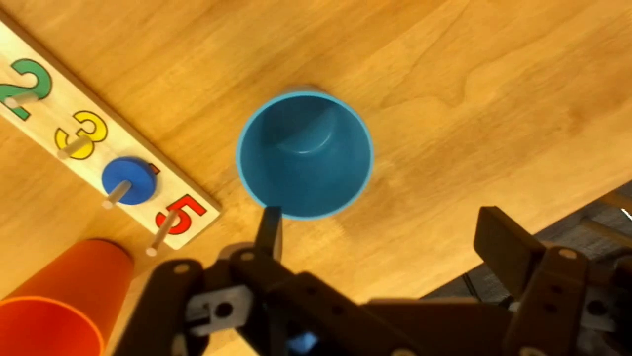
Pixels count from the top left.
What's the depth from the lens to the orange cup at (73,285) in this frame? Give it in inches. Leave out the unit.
9.8

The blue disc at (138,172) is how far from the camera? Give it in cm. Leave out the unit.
26.6

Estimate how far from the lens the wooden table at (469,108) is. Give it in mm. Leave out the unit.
283

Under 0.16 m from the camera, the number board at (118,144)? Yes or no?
no

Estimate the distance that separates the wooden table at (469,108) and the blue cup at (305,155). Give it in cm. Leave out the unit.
13.3

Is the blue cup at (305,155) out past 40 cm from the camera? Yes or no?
no

